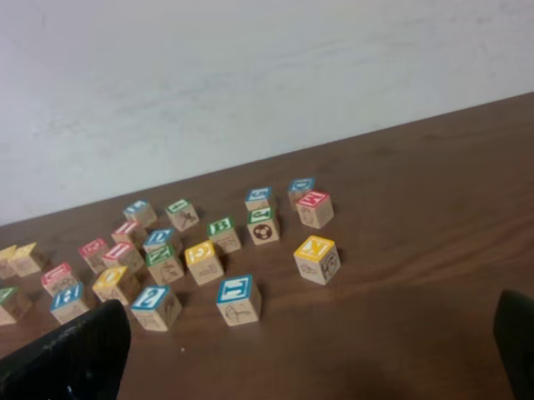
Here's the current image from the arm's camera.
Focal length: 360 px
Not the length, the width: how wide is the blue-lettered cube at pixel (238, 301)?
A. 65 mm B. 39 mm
B.

